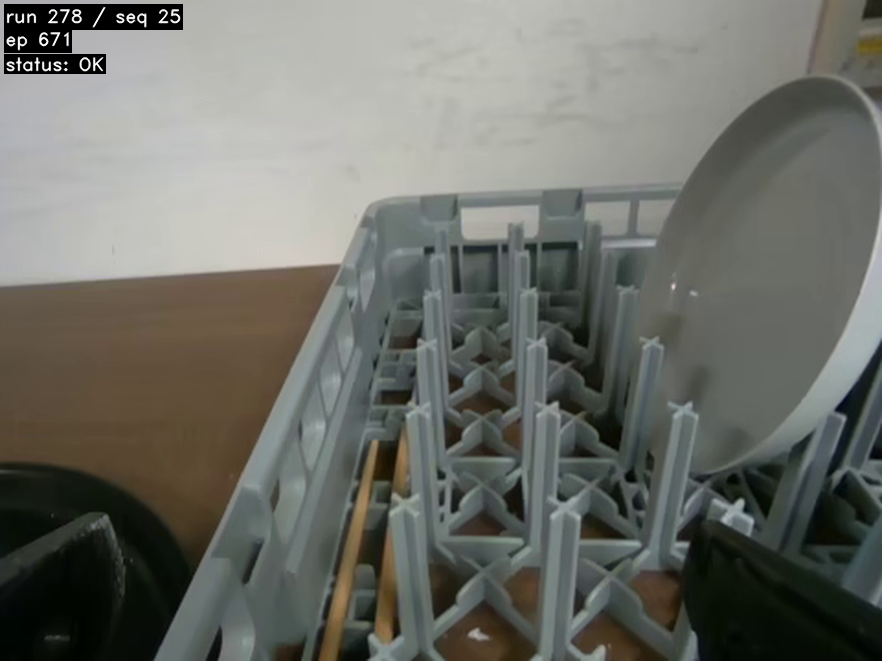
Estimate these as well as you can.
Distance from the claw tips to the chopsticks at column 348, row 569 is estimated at 197 mm.
